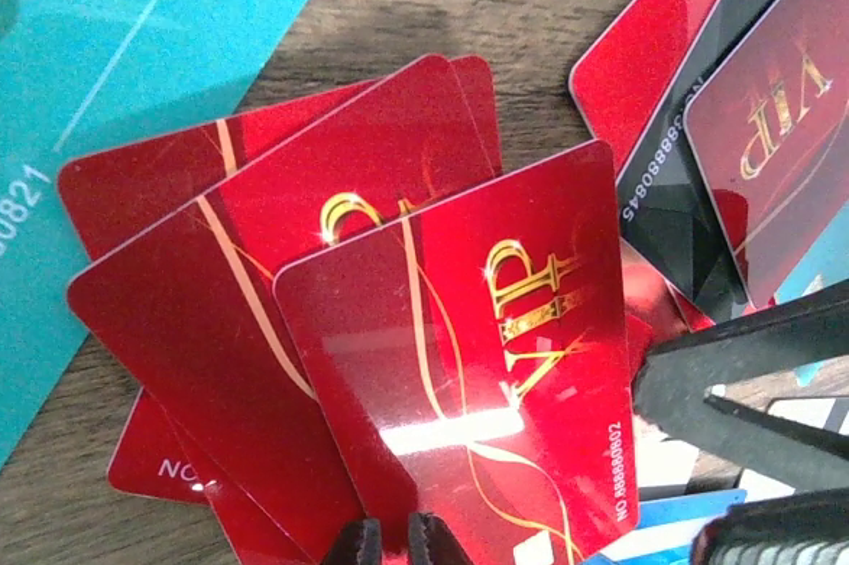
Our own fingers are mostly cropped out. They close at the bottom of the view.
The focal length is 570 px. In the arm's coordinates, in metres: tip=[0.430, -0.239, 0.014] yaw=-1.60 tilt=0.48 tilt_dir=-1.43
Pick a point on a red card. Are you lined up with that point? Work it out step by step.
Red card: pixel (462, 340)
Spot straight below the gripper: (393, 548)
Offset right in the picture ≈ 0.011 m
Offset up in the picture ≈ 0.036 m
Picture right, in the arm's axes = (cos(yaw), sin(yaw)) = (cos(-1.60), sin(-1.60)) = (-0.029, -1.000)
Picture up, in the arm's axes = (-sin(yaw), cos(yaw)) = (1.000, -0.029)
Move = offset right * picture right + offset up * picture up = 0.011 * (-0.029, -1.000) + 0.036 * (1.000, -0.029) = (0.036, -0.012) m
New position = tip + move = (0.430, -0.239) + (0.036, -0.012) = (0.466, -0.251) m
Distance to move = sqrt(0.036^2 + (-0.012)^2) = 0.038 m
Lined up (within 0.02 m)? 0.038 >= 0.02, so no
